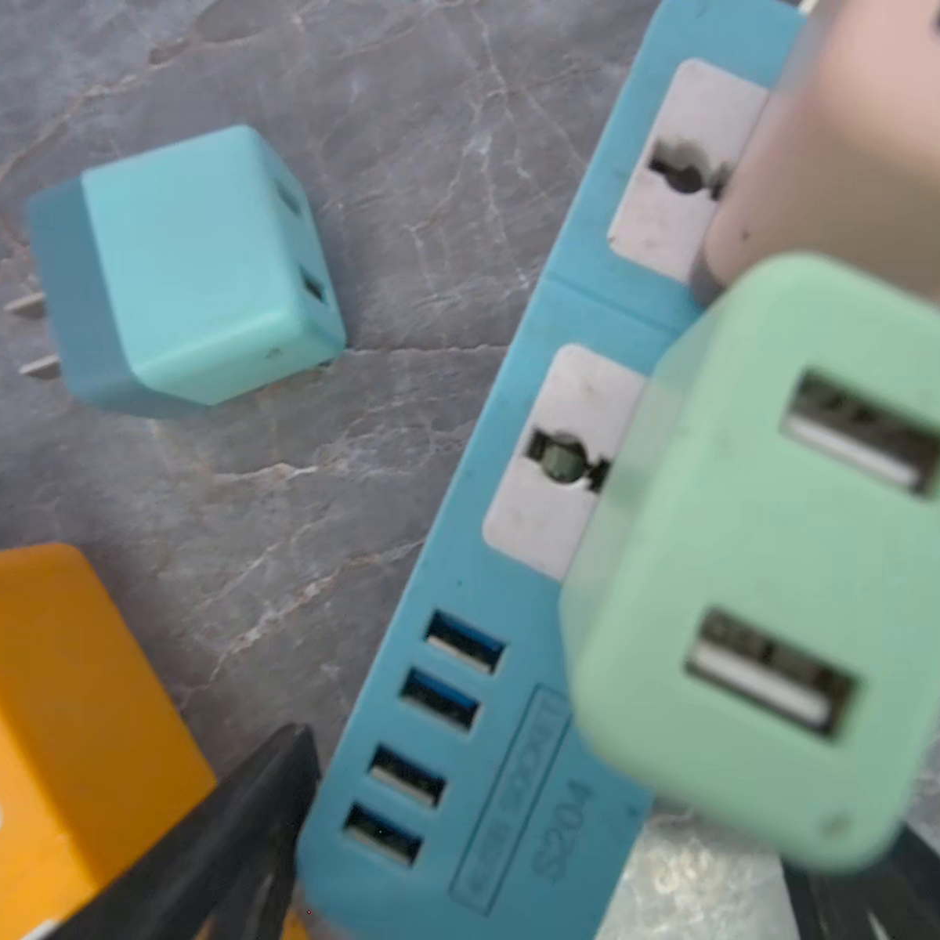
How far are you from the green plug? Measure from the fingertips. Spell it out.
three inches
